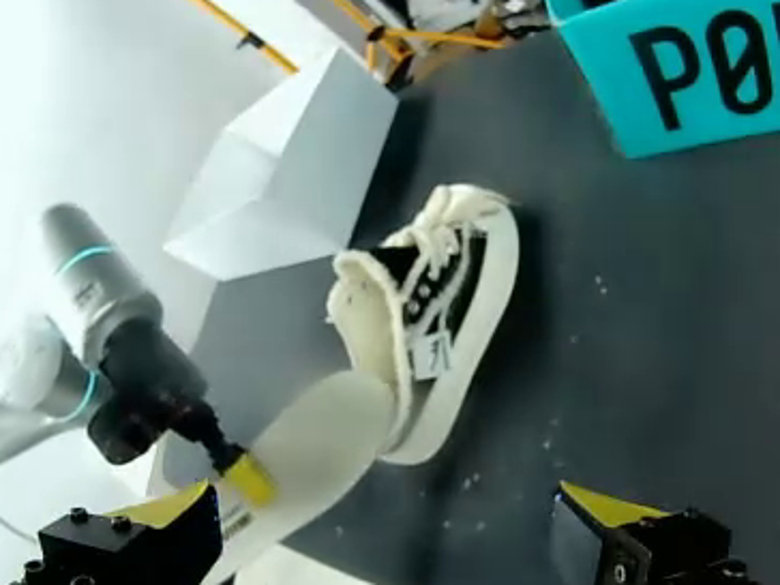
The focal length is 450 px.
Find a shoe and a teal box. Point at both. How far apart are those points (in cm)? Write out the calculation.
Shoe: pixel (416, 303), depth ≈ 33.3 cm
Teal box: pixel (712, 67), depth ≈ 22.3 cm
Difference in the image plane ≈ 27.5 cm
Depth difference = 33.3 - 22.3 = 11.0 cm
Straight-line distance = sqrt(difference in the image plane^2 + depth difference^2) = sqrt(27.5^2 + 11.0^2) = 29.6 cm
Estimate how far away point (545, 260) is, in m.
0.372
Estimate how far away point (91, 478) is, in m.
1.295
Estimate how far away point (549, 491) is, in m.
0.294
